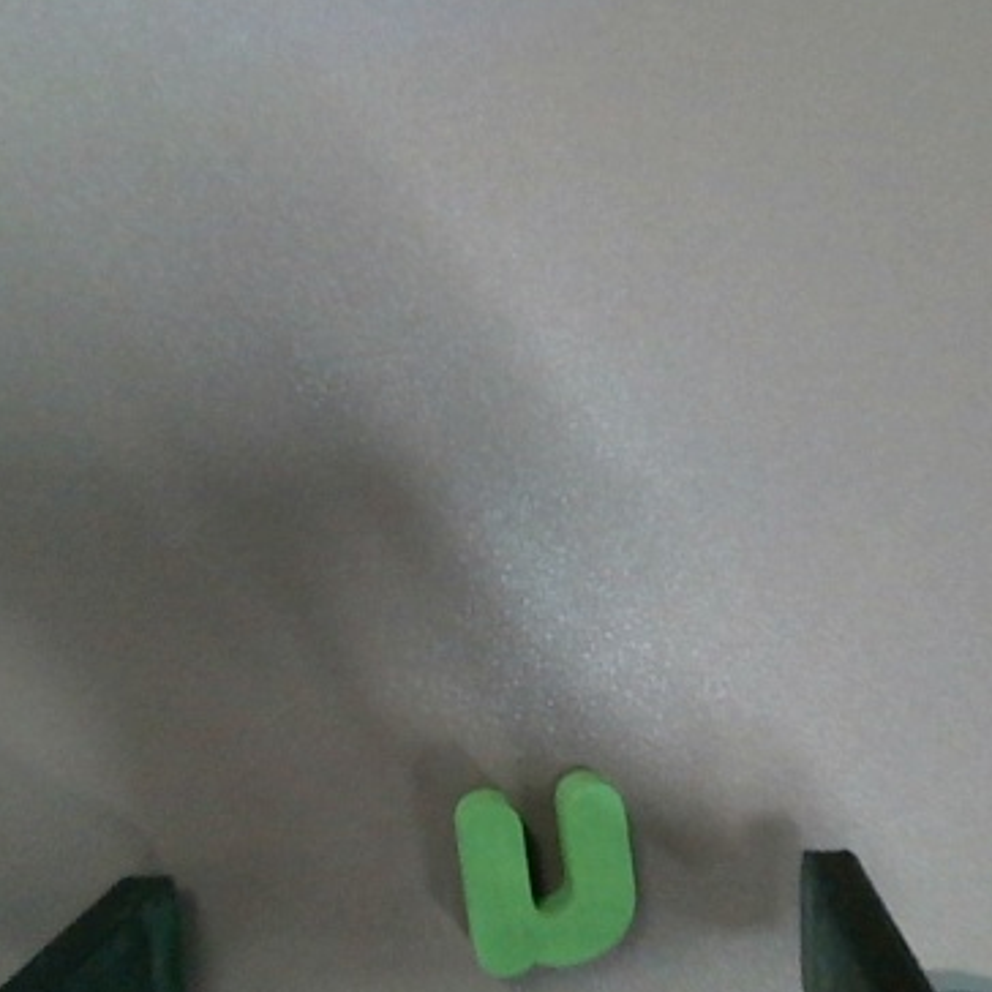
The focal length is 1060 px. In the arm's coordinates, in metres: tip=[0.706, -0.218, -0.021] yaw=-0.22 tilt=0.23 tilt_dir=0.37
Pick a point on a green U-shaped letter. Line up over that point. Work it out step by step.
Green U-shaped letter: pixel (560, 930)
Going straight down, the gripper lands at: (492, 876)
Gap right in the image ≈ 0.006 m
Gap up in the image ≈ 0.000 m
Image right, in the arm's axes = (cos(yaw), sin(yaw)) = (cos(-0.22), sin(-0.22)) = (0.976, -0.218)
Image up, in the arm's axes = (-sin(yaw), cos(yaw)) = (0.218, 0.976)
Move = gap right · image right + gap up · image up = 0.006 · (0.976, -0.218) + 0.000 · (0.218, 0.976) = (0.006, -0.001) m
New position = tip + move = (0.706, -0.218) + (0.006, -0.001) = (0.712, -0.219) m
Length of the move = √(0.006² + (-0.001)²) = 0.006 m
Already lined up (within 0.02 m)? 0.006 < 0.02, so yes
